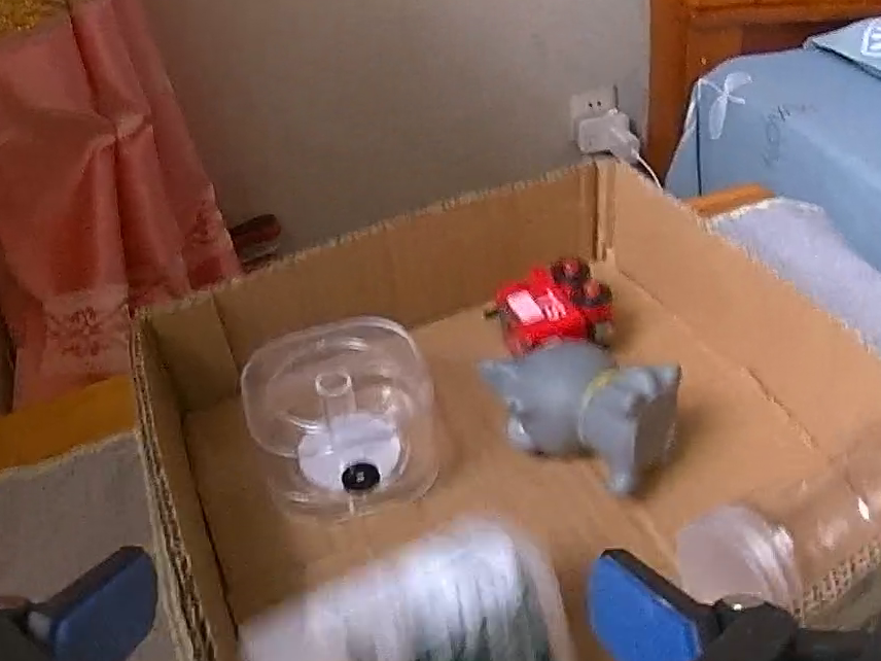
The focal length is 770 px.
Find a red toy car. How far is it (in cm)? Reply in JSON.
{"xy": [554, 304], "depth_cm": 33.7}
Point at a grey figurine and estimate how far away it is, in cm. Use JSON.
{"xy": [579, 407], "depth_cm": 27.7}
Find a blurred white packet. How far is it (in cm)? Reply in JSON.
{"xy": [415, 654], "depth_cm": 20.3}
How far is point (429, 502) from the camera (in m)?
0.30
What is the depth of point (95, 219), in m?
0.66
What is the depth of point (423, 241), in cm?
35.8
